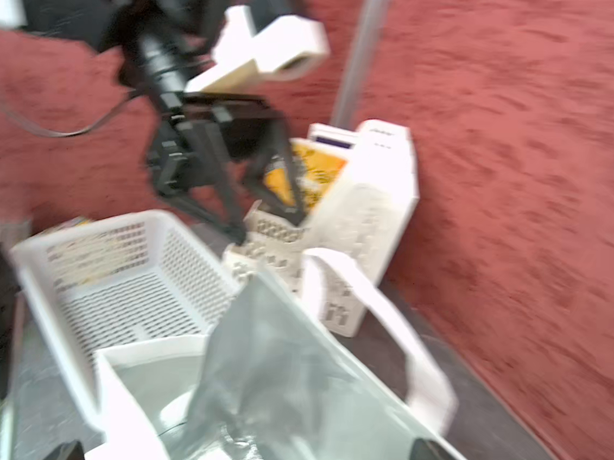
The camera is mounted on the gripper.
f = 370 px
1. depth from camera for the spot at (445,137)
0.746 m
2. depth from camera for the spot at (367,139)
0.715 m
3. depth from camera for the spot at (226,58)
0.243 m
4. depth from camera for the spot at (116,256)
0.616 m
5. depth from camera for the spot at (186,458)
0.412 m
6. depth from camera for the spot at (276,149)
0.296 m
